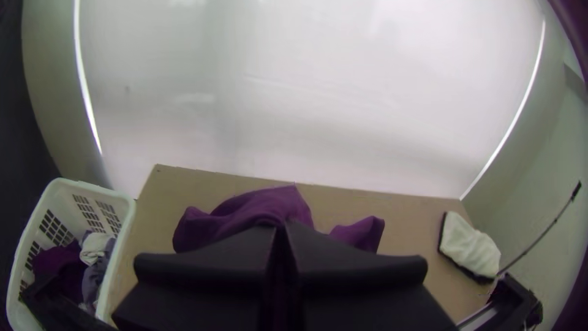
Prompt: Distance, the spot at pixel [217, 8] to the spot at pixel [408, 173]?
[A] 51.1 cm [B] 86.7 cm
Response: B

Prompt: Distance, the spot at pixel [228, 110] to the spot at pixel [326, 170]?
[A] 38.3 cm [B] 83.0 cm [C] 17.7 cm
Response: A

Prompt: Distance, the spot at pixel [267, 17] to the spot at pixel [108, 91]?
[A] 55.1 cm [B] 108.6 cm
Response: A

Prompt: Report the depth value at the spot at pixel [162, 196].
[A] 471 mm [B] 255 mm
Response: A

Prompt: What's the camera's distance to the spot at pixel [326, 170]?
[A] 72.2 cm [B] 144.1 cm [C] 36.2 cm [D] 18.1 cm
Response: A

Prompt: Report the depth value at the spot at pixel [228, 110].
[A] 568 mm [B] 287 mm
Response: A

